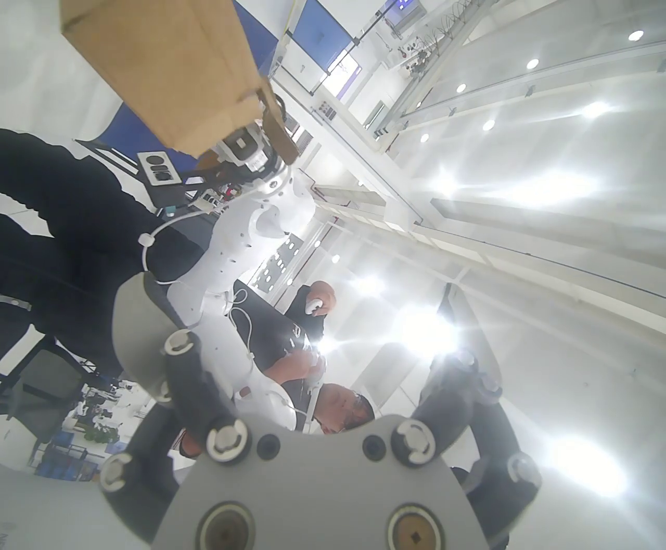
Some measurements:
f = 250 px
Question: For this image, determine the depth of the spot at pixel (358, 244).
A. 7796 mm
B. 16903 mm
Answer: A

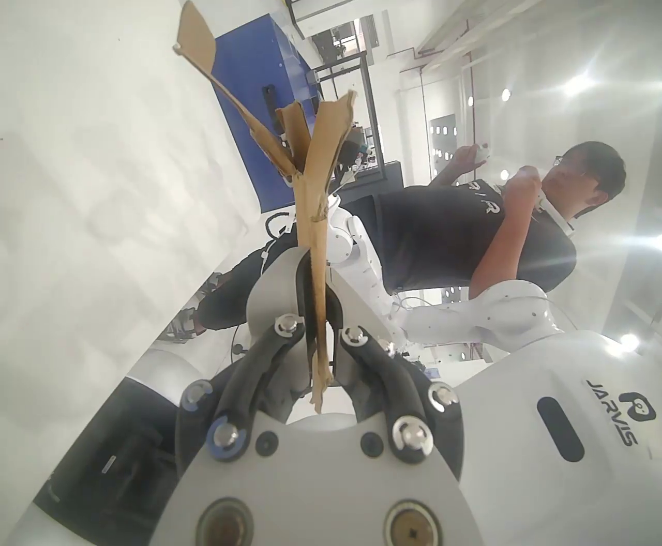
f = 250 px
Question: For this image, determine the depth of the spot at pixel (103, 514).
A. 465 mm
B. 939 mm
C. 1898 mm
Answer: A

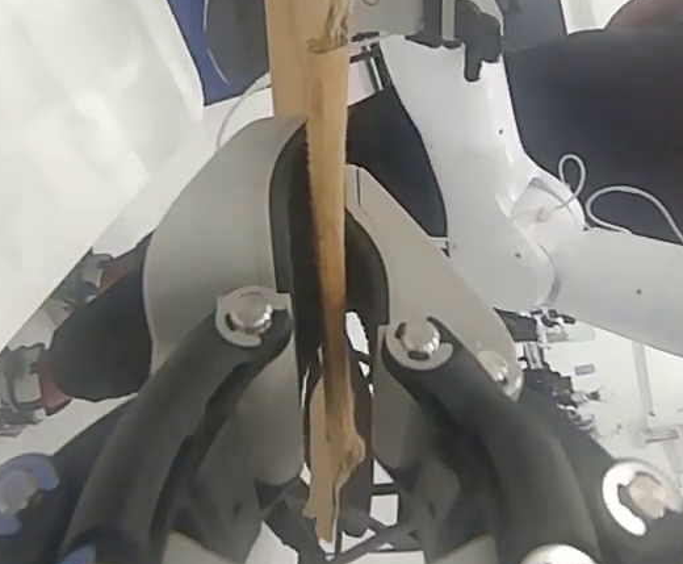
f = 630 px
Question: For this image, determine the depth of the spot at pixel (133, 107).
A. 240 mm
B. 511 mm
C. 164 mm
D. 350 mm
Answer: B

